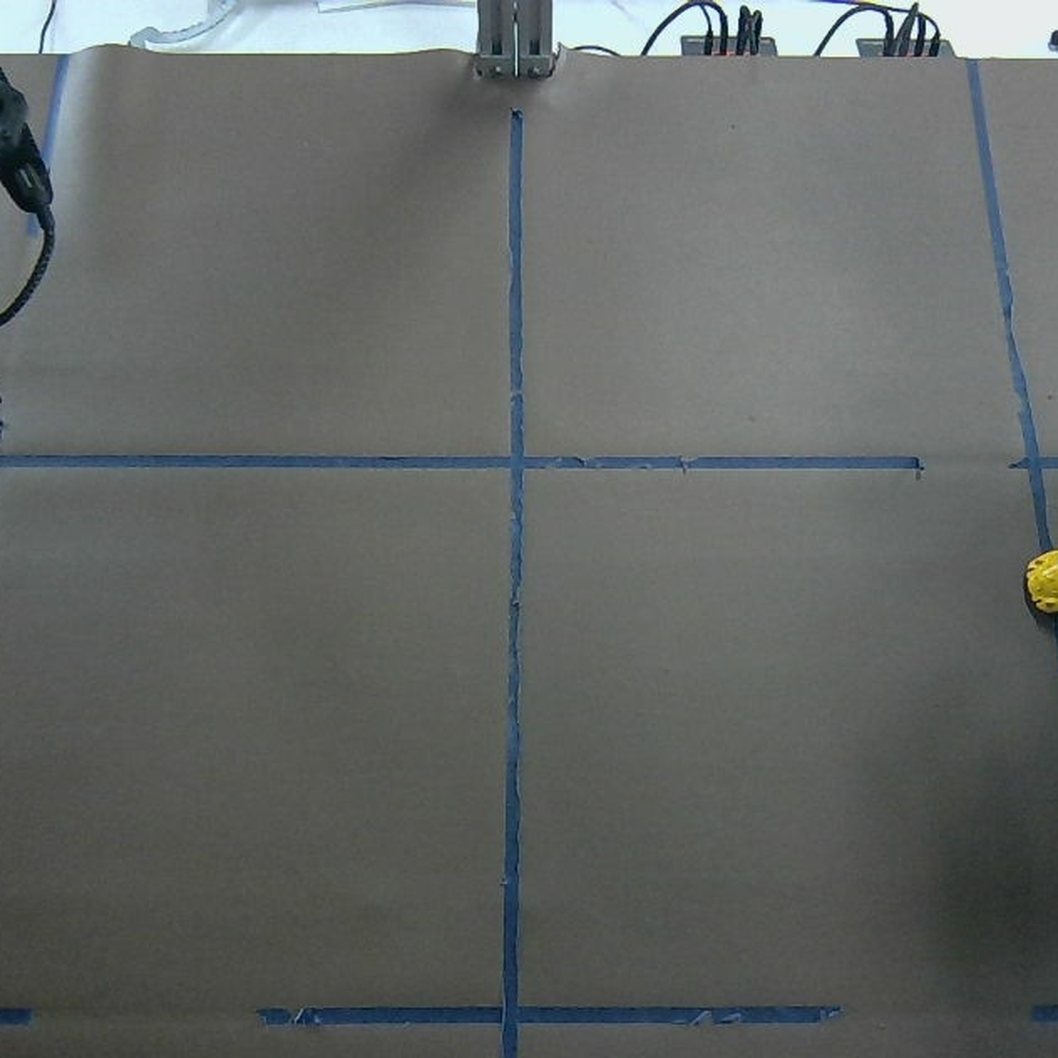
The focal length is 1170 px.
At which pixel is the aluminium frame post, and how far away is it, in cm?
(514, 39), 99.3 cm
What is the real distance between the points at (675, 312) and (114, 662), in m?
0.509
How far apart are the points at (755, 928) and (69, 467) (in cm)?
60.6
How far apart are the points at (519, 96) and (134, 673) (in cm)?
59.1
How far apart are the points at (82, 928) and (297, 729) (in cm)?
18.8
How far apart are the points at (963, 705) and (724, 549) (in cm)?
20.3
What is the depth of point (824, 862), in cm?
79.2
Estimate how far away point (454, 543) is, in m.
0.874
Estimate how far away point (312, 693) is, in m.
0.830
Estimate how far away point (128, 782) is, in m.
0.809
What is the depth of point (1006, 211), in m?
0.985
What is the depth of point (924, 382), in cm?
92.8
